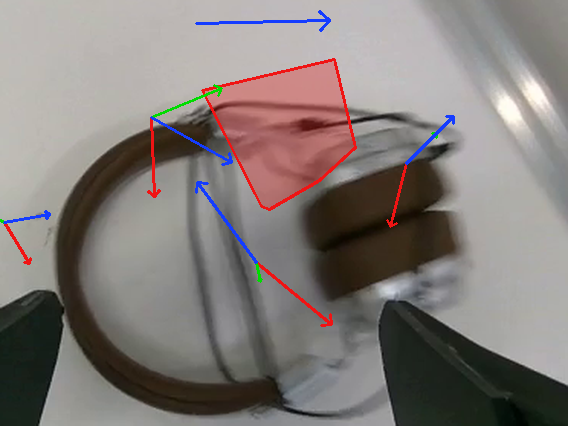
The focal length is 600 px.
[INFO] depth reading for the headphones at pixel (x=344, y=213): 11.3 in.
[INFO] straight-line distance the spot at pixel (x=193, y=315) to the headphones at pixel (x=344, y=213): 3.7 in.
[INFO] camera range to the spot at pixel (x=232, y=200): 13.0 in.
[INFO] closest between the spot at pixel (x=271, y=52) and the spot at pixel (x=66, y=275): The spot at pixel (x=66, y=275).
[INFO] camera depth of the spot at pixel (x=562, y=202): 16.1 in.
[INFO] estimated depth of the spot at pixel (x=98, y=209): 11.9 in.
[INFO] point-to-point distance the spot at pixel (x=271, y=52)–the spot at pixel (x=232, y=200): 3.8 in.
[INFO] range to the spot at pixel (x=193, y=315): 12.1 in.
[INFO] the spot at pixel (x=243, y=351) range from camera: 12.2 in.
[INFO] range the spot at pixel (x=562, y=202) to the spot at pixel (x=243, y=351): 9.5 in.
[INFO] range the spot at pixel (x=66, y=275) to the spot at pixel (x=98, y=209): 1.8 in.
